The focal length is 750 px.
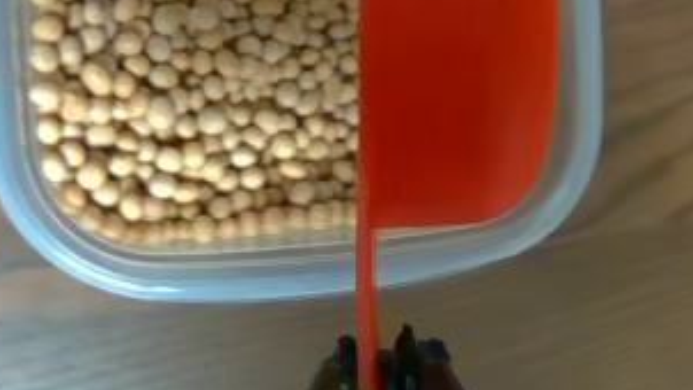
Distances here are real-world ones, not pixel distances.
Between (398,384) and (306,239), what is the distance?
0.118 metres

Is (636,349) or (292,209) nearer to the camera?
(292,209)

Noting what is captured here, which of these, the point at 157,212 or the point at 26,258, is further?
the point at 26,258

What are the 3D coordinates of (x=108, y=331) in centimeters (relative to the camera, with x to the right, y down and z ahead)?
(-7.5, 4.3, 24.1)

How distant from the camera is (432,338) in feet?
0.937

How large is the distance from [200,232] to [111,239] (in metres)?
0.023

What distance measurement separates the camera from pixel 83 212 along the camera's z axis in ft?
0.569

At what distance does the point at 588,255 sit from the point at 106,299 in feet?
0.605

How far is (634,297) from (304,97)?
0.587 feet

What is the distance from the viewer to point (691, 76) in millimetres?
311

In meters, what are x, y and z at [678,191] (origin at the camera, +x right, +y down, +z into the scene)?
(0.141, -0.002, 0.313)

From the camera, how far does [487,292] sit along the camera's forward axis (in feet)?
0.940

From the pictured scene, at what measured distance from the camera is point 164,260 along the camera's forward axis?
0.180m

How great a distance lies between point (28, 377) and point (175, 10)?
12.6 centimetres

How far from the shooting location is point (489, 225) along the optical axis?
20.7 centimetres

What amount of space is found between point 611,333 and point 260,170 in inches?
7.09

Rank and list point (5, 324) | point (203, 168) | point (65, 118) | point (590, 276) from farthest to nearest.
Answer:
point (590, 276) > point (5, 324) > point (203, 168) > point (65, 118)

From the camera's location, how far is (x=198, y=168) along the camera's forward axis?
0.192 meters

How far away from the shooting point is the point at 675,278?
0.317 metres

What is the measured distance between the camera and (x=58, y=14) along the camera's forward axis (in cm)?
17.1

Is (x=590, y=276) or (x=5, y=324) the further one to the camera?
(x=590, y=276)

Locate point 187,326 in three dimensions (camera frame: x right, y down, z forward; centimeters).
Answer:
(-5.2, 4.3, 25.0)

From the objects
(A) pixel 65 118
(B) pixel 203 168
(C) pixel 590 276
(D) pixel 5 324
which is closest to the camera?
(A) pixel 65 118
